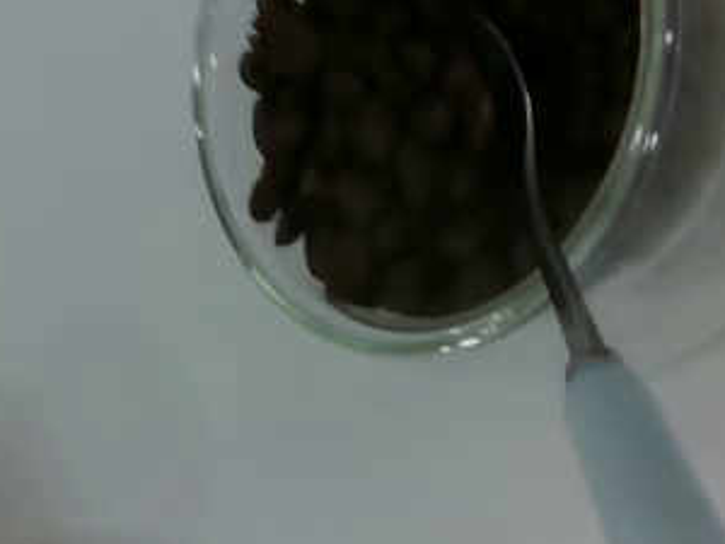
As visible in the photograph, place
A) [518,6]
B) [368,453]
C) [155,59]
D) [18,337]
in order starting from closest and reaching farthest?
1. [518,6]
2. [368,453]
3. [155,59]
4. [18,337]

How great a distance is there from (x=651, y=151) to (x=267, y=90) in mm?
64

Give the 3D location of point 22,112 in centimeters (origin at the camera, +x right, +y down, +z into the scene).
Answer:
(-9.3, -4.4, 39.9)

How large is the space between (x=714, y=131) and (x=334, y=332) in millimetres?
84

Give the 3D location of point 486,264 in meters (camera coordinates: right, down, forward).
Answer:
(0.018, -0.001, 0.219)

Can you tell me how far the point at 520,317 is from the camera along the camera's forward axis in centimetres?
21.6

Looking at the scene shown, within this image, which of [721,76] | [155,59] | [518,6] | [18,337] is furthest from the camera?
[18,337]

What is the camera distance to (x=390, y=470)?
0.32m

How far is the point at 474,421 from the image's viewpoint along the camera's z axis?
30.1 cm

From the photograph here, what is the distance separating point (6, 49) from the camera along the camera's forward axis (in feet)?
1.33

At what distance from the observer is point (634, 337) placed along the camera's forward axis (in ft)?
0.92

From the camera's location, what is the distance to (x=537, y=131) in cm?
21.7

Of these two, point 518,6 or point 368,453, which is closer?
point 518,6

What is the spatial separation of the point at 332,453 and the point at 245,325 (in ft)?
0.13

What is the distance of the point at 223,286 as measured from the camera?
0.35 m

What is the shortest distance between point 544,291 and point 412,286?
0.02 metres

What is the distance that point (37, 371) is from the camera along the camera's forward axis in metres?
0.40

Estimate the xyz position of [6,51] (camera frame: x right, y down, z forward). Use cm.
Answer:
(-9.9, -6.2, 40.5)

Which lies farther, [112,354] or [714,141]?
[112,354]

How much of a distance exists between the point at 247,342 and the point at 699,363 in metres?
0.11

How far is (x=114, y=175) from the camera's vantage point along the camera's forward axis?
37.4 cm
